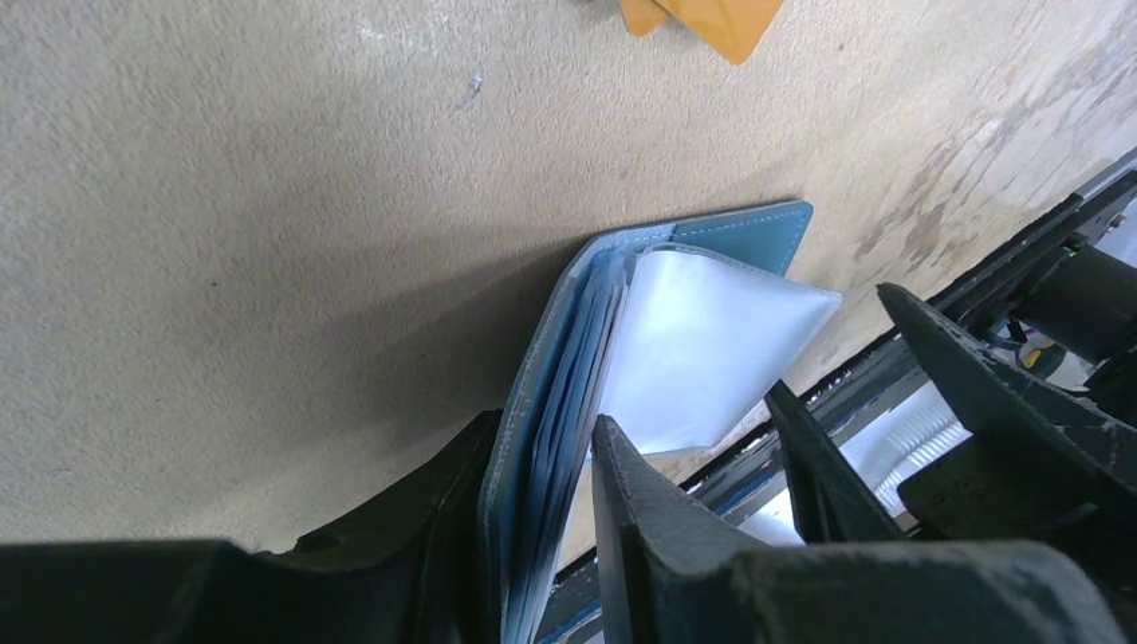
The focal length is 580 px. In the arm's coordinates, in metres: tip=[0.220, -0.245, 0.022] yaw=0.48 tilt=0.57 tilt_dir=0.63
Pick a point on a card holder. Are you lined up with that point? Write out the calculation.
Card holder: at (746, 236)
Where the gripper would land: (516, 381)
Offset right in the image ≈ 0.073 m
Offset up in the image ≈ 0.025 m
Image right, in the arm's axes = (cos(yaw), sin(yaw)) = (cos(0.48), sin(0.48)) = (0.887, 0.462)
Image up, in the arm's axes = (-sin(yaw), cos(yaw)) = (-0.462, 0.887)
Move = offset right × image right + offset up × image up = 0.073 × (0.887, 0.462) + 0.025 × (-0.462, 0.887) = (0.053, 0.056) m
Target = tip + move = (0.220, -0.245) + (0.053, 0.056) = (0.273, -0.189) m
Distance to move = √(0.053² + 0.056²) = 0.077 m
Lined up (within 0.02 m)? 0.077 ≥ 0.02, so no
